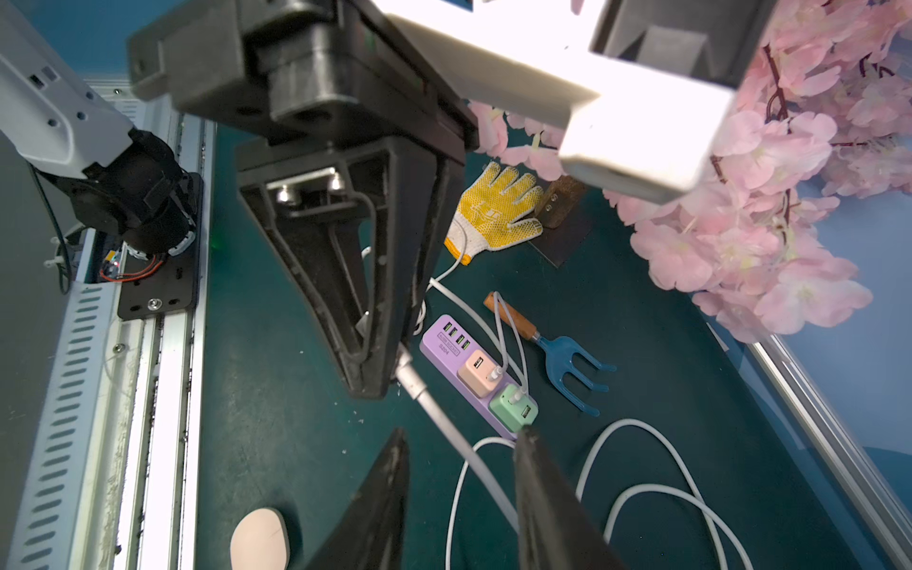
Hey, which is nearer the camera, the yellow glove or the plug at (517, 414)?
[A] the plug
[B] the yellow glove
A
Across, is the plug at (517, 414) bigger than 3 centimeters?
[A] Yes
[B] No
A
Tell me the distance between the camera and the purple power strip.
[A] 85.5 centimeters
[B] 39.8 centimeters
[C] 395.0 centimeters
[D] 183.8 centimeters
B
